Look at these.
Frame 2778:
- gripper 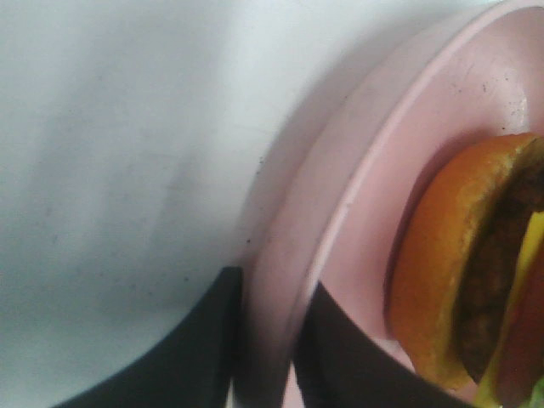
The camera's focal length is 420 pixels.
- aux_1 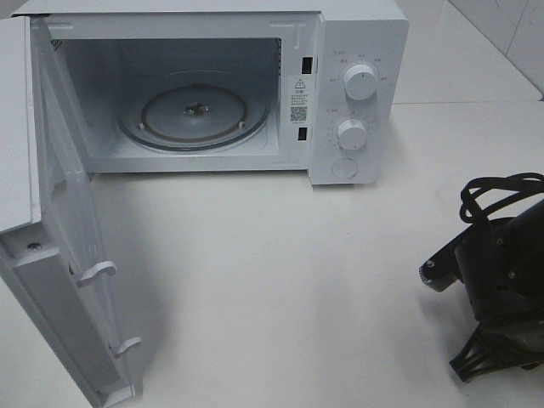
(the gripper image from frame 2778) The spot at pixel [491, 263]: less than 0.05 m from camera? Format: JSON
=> {"answer": false}
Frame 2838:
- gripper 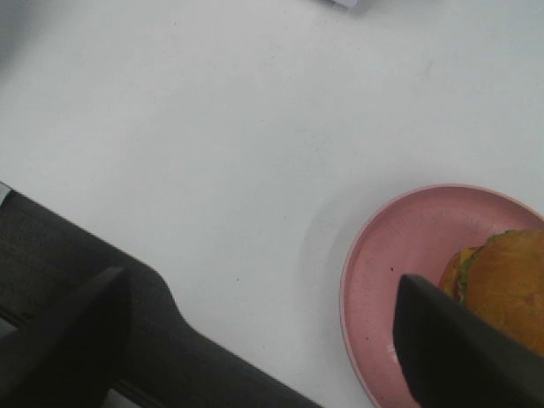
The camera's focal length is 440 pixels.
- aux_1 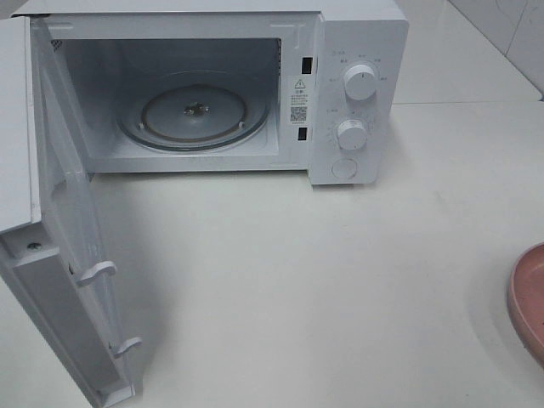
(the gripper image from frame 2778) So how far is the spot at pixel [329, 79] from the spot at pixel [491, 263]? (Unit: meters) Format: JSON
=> {"answer_m": 0.074}
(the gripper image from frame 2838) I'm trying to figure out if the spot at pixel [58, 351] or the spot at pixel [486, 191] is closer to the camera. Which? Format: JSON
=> {"answer": "spot at pixel [58, 351]"}
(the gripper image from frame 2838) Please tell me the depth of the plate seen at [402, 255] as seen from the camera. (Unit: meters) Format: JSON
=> {"answer_m": 0.374}
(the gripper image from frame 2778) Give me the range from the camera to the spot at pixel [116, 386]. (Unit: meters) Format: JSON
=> {"answer_m": 0.063}
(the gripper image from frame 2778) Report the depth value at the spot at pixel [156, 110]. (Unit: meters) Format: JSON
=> {"answer_m": 0.093}
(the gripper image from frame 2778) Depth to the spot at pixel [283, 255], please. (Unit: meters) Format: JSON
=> {"answer_m": 0.091}
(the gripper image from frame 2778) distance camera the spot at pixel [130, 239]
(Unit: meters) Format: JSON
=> {"answer_m": 0.097}
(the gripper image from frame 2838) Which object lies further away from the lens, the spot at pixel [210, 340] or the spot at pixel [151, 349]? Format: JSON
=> {"answer": "spot at pixel [151, 349]"}
